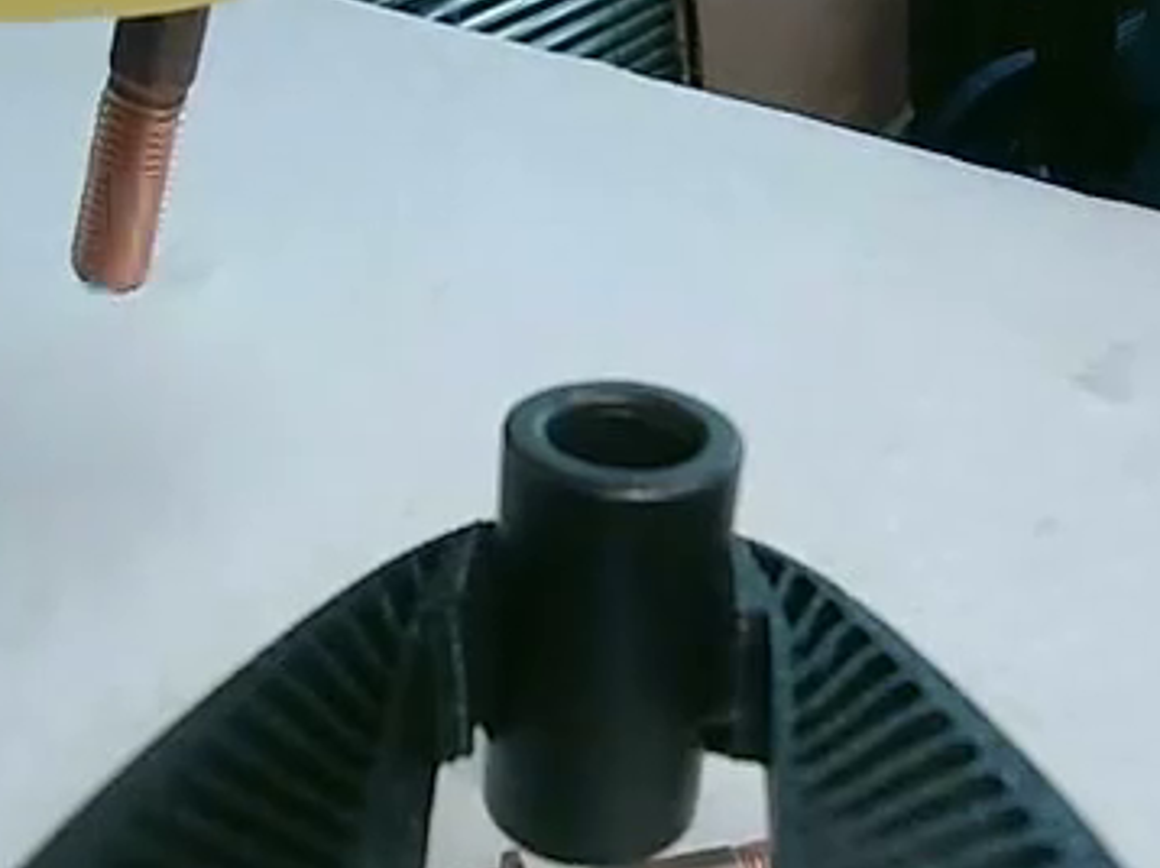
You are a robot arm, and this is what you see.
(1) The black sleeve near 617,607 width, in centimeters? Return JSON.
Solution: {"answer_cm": 2.1}
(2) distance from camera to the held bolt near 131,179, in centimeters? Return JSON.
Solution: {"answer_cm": 17.4}
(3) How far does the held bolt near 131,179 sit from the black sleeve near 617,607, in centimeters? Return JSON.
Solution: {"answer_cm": 9.0}
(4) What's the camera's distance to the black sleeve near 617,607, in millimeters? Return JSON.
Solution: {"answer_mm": 119}
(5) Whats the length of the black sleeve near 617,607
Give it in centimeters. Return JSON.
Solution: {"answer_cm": 4.3}
